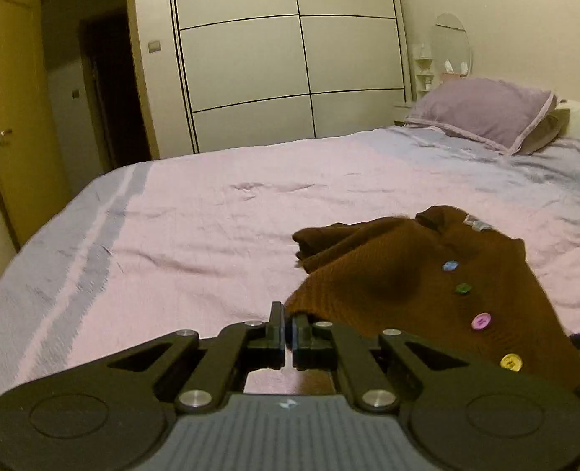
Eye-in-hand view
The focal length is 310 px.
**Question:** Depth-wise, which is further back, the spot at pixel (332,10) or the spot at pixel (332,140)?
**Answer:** The spot at pixel (332,10)

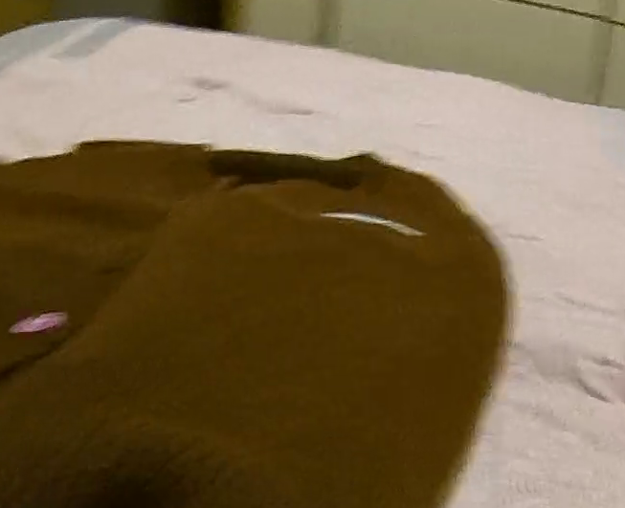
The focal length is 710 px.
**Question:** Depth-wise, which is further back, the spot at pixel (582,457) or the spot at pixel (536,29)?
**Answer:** The spot at pixel (536,29)

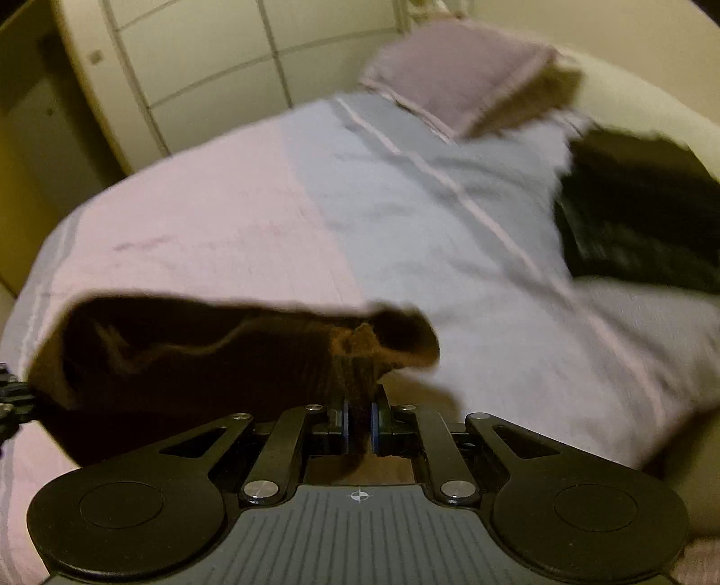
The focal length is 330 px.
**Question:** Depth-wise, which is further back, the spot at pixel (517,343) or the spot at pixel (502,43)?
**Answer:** The spot at pixel (502,43)

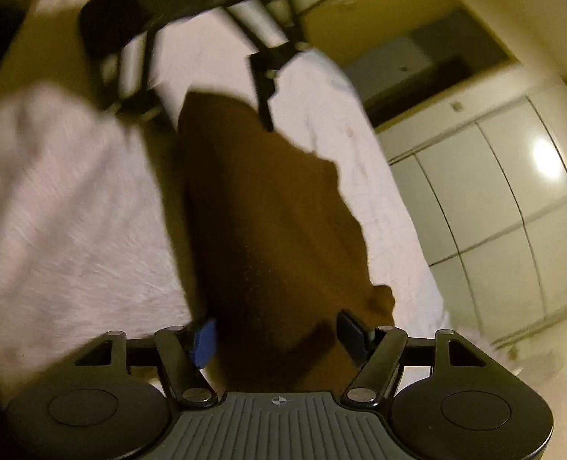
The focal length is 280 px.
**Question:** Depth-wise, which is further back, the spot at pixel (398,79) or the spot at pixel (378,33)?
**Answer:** The spot at pixel (398,79)

